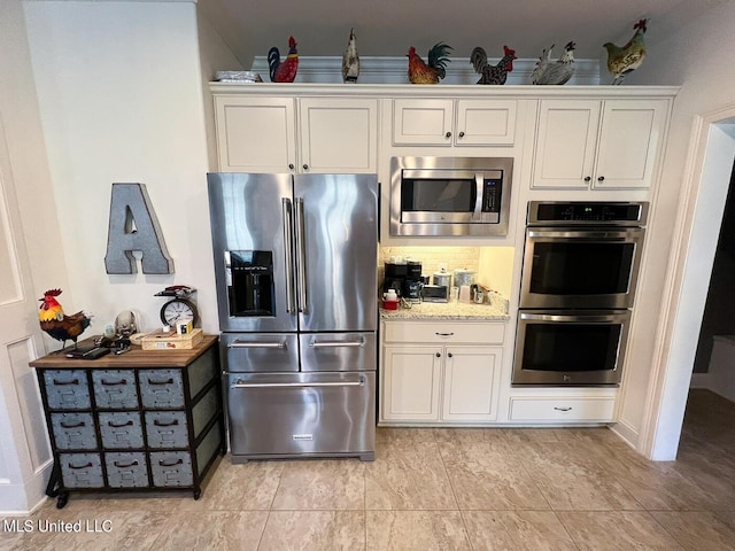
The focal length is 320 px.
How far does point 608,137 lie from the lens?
209 cm

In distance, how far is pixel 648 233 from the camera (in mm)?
2162

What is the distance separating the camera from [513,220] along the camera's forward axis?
2.20 metres

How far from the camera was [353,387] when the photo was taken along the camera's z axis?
204 cm

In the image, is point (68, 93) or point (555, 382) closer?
point (68, 93)

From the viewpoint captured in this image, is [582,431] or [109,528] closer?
[109,528]

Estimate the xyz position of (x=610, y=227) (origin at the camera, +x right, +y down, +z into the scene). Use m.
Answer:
(1.62, -0.32, 2.17)

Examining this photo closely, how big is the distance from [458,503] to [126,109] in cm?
294

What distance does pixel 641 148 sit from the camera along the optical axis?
2102 millimetres

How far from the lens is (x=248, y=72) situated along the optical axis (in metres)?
1.99

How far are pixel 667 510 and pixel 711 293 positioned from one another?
7.37ft

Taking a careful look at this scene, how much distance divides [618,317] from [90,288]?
11.5ft

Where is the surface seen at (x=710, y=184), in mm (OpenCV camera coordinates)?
(1959, -522, 1853)

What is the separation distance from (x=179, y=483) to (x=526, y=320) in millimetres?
2381

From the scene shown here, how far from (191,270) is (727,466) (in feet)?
12.1

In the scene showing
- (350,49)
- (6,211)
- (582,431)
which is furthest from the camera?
(582,431)

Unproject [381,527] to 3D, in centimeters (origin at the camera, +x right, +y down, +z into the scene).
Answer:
(8, 132, 170)

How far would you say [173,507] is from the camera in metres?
1.81

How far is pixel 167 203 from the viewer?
1.97 meters

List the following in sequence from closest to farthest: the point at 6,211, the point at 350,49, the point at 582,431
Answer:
the point at 6,211
the point at 350,49
the point at 582,431

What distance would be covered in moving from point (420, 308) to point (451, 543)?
1.34 meters

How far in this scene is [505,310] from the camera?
230 cm
